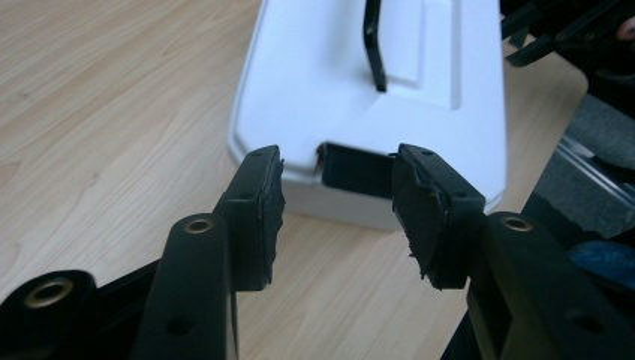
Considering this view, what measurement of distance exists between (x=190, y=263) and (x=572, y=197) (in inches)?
53.85

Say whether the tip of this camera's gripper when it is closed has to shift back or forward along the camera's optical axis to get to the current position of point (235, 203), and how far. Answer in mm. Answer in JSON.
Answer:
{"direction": "back", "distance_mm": 30}

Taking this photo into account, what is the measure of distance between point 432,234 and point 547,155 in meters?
0.400

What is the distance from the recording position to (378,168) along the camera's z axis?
195mm

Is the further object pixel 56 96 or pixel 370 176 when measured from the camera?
pixel 56 96

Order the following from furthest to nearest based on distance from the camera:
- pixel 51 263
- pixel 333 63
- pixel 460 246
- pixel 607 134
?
pixel 607 134, pixel 51 263, pixel 333 63, pixel 460 246

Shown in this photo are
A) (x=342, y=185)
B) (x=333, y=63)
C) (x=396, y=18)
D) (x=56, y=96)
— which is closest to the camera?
(x=342, y=185)

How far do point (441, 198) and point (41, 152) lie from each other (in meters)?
0.364

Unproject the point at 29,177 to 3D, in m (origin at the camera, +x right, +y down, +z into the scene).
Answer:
(-0.262, -0.002, 0.292)

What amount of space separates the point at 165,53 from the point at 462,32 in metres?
0.298

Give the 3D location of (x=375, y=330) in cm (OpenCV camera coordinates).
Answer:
(5.3, 13.8, 29.8)

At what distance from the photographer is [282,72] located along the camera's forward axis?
0.702 ft

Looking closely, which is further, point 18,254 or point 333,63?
point 18,254

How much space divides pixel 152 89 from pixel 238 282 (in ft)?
1.049

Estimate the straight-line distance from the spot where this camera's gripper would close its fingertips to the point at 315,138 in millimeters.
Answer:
98

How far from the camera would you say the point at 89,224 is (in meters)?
0.288

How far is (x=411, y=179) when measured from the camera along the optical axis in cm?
9.7

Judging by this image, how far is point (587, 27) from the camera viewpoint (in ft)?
0.923

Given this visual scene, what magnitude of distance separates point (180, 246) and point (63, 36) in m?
0.399

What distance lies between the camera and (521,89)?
1.367ft

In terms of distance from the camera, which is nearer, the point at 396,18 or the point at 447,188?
the point at 447,188

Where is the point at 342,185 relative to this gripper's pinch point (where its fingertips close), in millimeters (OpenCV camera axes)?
(10, 8, 86)

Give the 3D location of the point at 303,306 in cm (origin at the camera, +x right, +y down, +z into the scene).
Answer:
(-1.3, 11.5, 29.5)

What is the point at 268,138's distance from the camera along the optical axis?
0.645 feet

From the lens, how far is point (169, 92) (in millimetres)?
340

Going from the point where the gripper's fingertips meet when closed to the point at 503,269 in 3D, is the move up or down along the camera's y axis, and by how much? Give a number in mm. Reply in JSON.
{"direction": "down", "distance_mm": 22}

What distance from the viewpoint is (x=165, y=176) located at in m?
0.312
